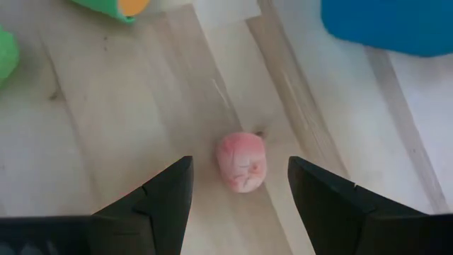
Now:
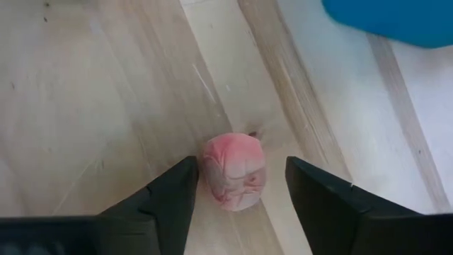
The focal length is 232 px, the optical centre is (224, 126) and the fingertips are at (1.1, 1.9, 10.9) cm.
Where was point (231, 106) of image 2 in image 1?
[242, 111]
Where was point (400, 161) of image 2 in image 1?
[394, 159]
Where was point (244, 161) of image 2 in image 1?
[249, 154]
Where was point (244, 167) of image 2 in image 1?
[249, 158]
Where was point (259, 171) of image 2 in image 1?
[260, 162]
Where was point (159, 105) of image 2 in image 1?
[185, 112]
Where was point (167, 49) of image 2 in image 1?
[191, 67]
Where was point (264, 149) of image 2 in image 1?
[265, 145]
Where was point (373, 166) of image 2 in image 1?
[368, 162]
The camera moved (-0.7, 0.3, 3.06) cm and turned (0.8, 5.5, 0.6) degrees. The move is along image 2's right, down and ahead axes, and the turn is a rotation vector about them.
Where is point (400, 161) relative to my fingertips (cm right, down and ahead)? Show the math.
Match in image 1: (394, 159)
Lens distortion: small
Without the rotation = (394, 159) rotated by (-0.8, -5.5, -0.6) degrees = (363, 159)
Shift in x = 363 - 400 = -37 px
Pixels from centre = 363 - 224 = 139 px
Depth = (focal length × move right - pixels from centre × move ahead) / shift = (232 × (-0.7) - 139 × 3.06) / (-37) = (-162.4 - 425.34) / (-37) = -587.74 / (-37) = 15.9 cm
Right of the camera ≈ 12.2 cm
Down from the camera ≈ 2.5 cm
From the fingertips = (right, down, depth) - fingertips = (12.2, 2.5, 15.9) - (1.1, 1.9, 10.9) = (11.1, 0.6, 5.0) cm
Would closing now pinch that exact spot? no
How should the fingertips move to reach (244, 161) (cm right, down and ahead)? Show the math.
Match in image 1: (249, 154)
Lens distortion: small
Without the rotation = (249, 154) rotated by (-0.8, -5.5, -0.6) degrees = (227, 157)
Shift in x = 227 - 244 = -17 px
Pixels from centre = 227 - 224 = 3 px
Depth = (focal length × move right - pixels from centre × move ahead) / shift = (232 × (-0.7) - 3 × 3.06) / (-17) = (-162.4 - 9.18) / (-17) = -171.58 / (-17) = 10.1 cm
Right of the camera = (x - centre x) × depth / focal length = (244 - 224) × 10.1 / 232 = 0.9 cm
Down from the camera = (y - centre y) × depth / focal length = (161 - 126) × 10.1 / 232 = 1.5 cm
From the fingertips = (right, down, depth) - fingertips = (0.9, 1.5, 10.1) - (1.1, 1.9, 10.9) = (-0.2, -0.4, -0.8) cm
Would closing now pinch that exact spot? yes
